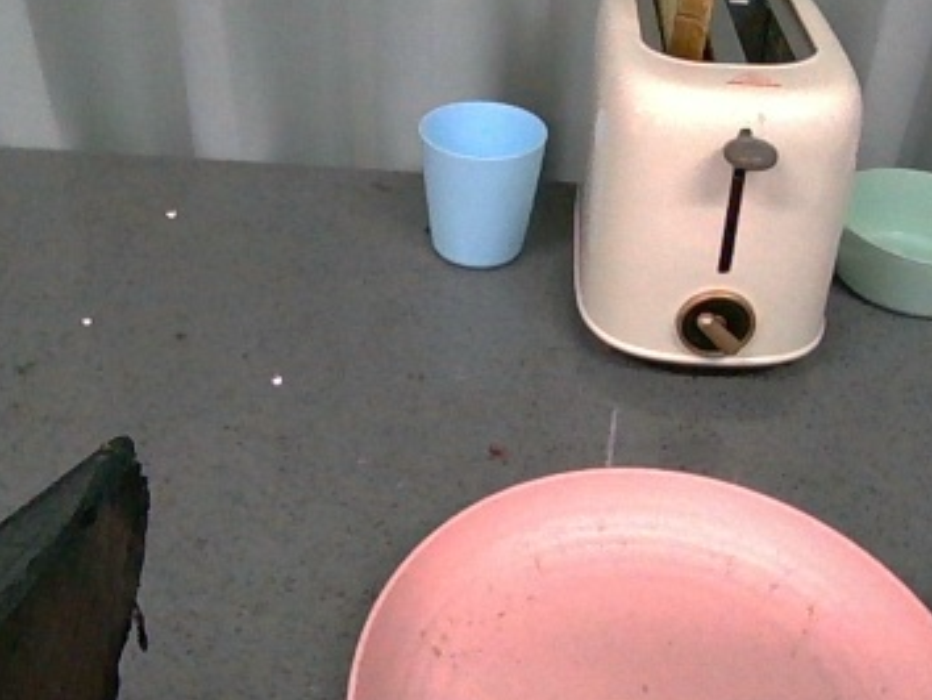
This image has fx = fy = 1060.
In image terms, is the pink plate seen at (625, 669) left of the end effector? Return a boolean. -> false
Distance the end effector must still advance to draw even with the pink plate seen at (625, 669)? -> 0.196 m
